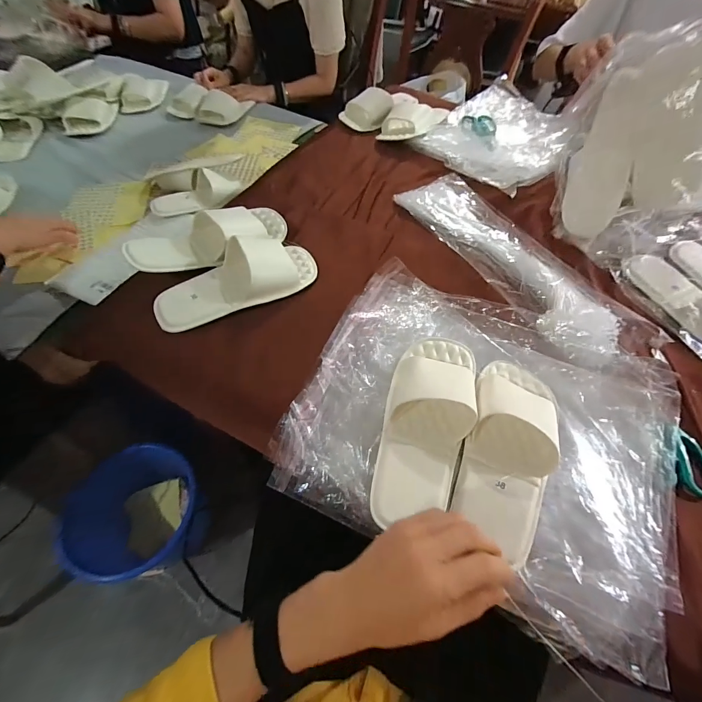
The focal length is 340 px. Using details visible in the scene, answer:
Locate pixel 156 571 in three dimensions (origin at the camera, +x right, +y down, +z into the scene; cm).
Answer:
(-44.8, 50.9, 78.3)

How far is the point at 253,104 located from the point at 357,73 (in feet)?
1.779

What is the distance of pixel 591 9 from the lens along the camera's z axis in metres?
0.813

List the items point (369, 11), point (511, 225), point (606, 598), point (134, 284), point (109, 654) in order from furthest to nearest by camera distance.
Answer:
point (369, 11) → point (109, 654) → point (511, 225) → point (134, 284) → point (606, 598)

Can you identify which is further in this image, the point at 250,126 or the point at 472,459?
the point at 250,126

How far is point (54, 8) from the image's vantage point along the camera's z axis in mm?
1184

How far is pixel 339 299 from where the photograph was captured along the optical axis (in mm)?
518

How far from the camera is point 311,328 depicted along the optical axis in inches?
19.25

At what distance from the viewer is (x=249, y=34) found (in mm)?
1104

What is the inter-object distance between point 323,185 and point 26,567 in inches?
50.44

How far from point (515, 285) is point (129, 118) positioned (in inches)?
44.35

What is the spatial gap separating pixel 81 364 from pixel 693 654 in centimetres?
77.5

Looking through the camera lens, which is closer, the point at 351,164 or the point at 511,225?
the point at 511,225

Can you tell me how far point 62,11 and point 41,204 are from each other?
1.011 meters

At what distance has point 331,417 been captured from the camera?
1.305 feet

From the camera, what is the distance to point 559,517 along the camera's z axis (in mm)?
350

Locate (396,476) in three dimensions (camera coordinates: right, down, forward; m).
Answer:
(0.049, 0.134, 0.360)

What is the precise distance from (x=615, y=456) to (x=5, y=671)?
1355 millimetres

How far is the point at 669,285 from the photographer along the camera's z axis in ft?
1.786

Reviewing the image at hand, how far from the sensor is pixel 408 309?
18.92 inches

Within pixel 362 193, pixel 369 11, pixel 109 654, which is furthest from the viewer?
pixel 369 11

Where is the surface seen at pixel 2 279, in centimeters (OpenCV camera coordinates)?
(-57.6, -11.9, 56.1)

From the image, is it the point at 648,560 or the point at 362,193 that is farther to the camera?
the point at 362,193
